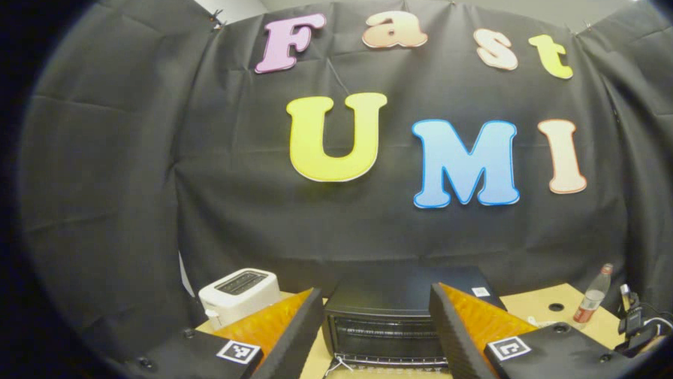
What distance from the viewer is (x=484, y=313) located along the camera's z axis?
3.50 inches

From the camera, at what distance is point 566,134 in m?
0.564

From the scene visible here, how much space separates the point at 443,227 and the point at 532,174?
0.388 meters

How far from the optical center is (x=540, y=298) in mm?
489

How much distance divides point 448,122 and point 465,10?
2.250 ft

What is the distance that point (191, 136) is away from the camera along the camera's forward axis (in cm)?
85.7

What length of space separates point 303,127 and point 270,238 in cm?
44.2

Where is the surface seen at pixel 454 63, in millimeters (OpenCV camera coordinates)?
(412, -526, 686)

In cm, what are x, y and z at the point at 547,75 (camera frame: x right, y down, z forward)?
(84.6, -54.0, 58.7)

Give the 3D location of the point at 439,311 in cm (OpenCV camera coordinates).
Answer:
(5.6, 8.2, 11.4)

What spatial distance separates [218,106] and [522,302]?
4.538 ft

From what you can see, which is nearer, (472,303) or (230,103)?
(472,303)

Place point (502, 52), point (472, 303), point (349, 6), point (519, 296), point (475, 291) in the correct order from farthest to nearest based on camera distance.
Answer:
point (349, 6) > point (502, 52) > point (519, 296) > point (475, 291) > point (472, 303)

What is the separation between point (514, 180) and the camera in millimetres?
634

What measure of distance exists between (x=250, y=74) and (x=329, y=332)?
3.381 feet

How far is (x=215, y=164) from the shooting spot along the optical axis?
0.834m

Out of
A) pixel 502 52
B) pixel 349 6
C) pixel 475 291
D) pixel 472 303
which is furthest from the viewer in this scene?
pixel 349 6

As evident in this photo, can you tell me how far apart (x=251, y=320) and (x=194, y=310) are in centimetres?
112.0

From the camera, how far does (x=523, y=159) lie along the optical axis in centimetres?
62.7

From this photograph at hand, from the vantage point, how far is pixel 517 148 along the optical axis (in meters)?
0.634

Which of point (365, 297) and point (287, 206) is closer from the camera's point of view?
point (365, 297)

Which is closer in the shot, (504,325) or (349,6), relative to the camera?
(504,325)

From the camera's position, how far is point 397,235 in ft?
2.359
